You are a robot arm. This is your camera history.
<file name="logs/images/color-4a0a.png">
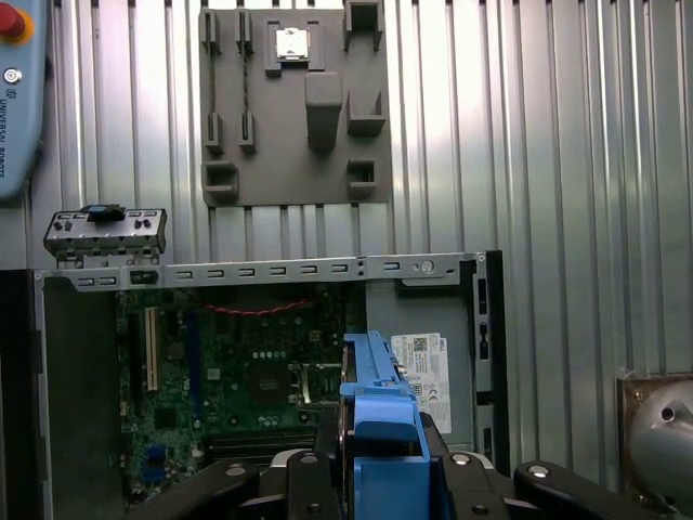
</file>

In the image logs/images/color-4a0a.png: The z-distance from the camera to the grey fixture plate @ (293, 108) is 47.0 centimetres.
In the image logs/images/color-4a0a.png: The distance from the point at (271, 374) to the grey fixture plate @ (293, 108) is 29.0 centimetres.
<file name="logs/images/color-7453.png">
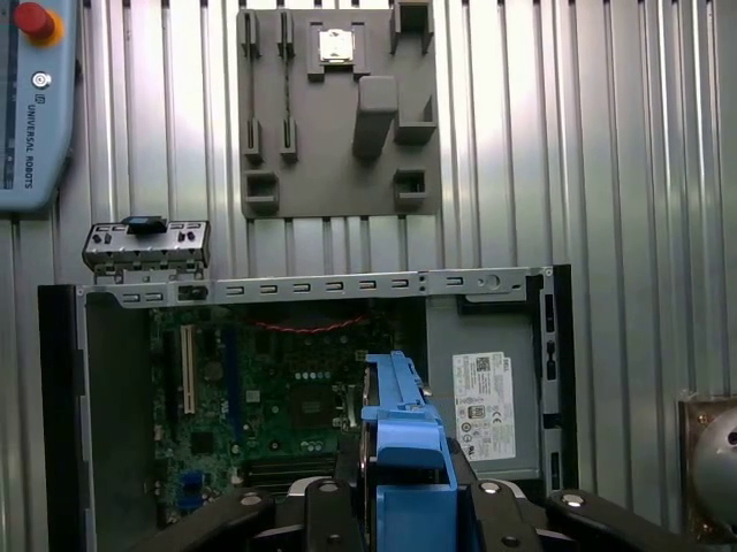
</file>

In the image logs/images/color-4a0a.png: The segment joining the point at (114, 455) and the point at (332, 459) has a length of 42.4 centimetres.
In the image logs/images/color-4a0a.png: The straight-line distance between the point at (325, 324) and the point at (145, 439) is 22.5 centimetres.
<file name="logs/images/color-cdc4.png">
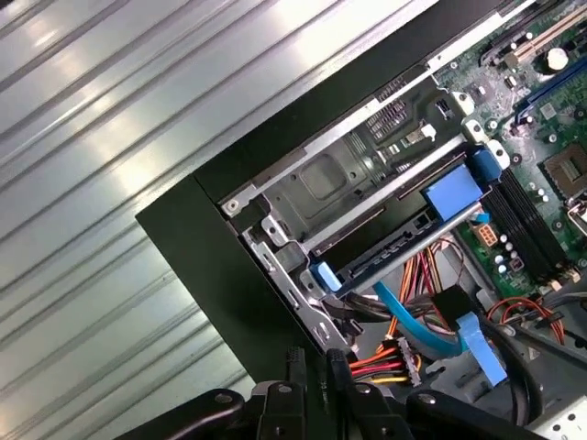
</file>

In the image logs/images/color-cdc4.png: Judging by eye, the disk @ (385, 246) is 20.2 centimetres from the camera.
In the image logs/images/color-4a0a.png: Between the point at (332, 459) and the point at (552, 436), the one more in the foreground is the point at (332, 459).
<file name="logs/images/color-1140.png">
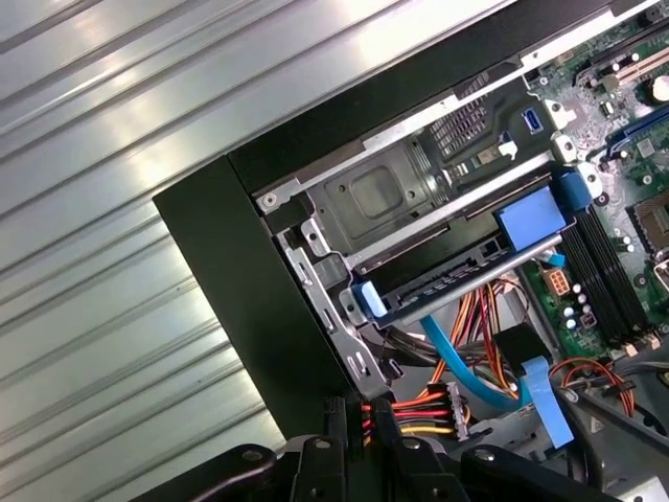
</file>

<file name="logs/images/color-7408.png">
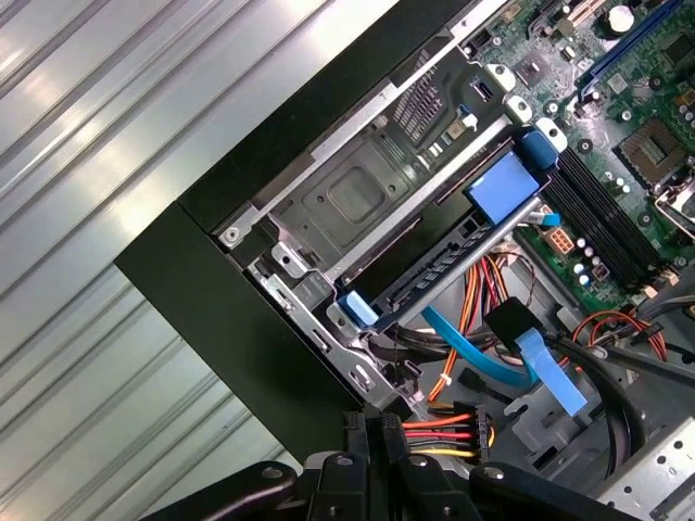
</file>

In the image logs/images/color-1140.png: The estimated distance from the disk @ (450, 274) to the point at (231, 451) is 12.8 centimetres.
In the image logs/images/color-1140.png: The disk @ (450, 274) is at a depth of 19.3 centimetres.
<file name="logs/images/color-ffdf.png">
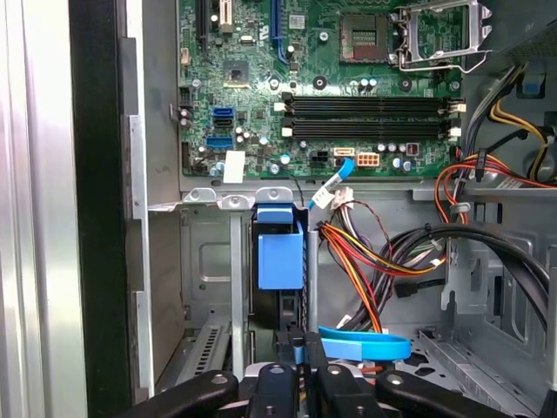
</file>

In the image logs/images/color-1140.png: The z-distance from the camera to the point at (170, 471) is 34.7 centimetres.
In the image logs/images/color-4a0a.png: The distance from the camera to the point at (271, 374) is 45.8 centimetres.
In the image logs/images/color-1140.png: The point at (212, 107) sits 34.0 centimetres from the camera.
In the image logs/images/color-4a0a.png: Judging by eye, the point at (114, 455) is 43.5 centimetres from the camera.
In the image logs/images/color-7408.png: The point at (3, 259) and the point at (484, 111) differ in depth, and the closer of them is the point at (484, 111).
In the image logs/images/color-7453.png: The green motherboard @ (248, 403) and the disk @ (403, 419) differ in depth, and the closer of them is the disk.
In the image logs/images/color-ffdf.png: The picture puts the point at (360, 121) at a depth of 29.6 centimetres.
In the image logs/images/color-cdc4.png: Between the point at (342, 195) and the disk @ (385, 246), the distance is 15.4 centimetres.
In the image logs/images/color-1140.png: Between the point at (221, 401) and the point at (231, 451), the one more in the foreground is the point at (231, 451).
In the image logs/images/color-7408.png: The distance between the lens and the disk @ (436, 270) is 19.8 centimetres.
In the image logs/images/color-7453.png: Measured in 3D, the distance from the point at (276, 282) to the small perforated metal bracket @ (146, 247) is 11.2 centimetres.
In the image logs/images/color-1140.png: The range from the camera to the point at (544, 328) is 34.7 centimetres.
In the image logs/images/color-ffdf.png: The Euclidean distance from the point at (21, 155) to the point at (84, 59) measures 23.0 centimetres.
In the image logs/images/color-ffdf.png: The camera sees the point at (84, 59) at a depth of 13.9 centimetres.
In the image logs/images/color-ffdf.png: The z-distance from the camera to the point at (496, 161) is 27.2 centimetres.
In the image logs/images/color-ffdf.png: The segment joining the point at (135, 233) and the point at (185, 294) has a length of 18.0 centimetres.
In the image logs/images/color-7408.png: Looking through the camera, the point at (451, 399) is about 35.3 centimetres away.
